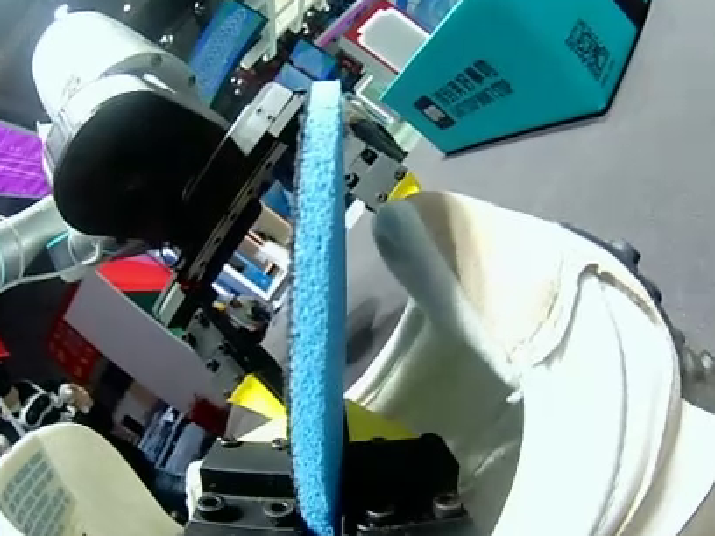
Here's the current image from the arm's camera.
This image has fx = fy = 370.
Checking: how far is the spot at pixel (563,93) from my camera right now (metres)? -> 0.251 m from the camera.
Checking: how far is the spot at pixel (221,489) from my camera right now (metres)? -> 0.070 m from the camera.
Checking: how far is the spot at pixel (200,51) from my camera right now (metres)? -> 6.100 m from the camera.
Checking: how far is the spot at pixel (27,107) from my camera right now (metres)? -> 3.867 m from the camera.
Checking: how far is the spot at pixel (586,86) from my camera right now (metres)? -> 0.227 m from the camera.
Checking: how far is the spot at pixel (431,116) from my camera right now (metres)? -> 0.479 m from the camera.
